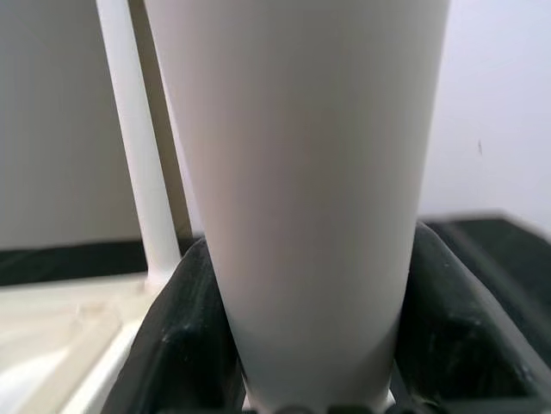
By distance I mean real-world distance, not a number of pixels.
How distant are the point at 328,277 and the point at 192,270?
0.027 m

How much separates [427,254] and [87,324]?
36.7 cm

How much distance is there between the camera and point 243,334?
6.2cm

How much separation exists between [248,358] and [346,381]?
0.018 m

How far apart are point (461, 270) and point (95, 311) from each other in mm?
385

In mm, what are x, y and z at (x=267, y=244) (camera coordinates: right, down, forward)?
(-1, 6, 53)

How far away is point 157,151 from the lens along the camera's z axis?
1.295ft

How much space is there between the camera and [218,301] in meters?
0.062

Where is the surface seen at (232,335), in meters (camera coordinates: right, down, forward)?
(-0.008, 0.024, 0.064)

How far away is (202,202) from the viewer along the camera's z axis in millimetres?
56

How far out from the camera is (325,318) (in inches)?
2.20

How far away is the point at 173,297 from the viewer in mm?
61

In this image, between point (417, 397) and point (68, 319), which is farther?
point (68, 319)

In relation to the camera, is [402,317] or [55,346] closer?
[402,317]

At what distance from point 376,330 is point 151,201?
37.3 centimetres

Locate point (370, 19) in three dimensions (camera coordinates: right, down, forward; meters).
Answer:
(0.012, -0.024, 0.045)

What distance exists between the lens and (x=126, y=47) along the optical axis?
353 millimetres

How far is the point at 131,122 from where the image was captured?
0.375 m

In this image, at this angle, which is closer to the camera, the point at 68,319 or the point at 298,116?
the point at 298,116

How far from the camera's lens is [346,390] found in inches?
2.53

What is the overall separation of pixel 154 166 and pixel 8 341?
0.214 meters
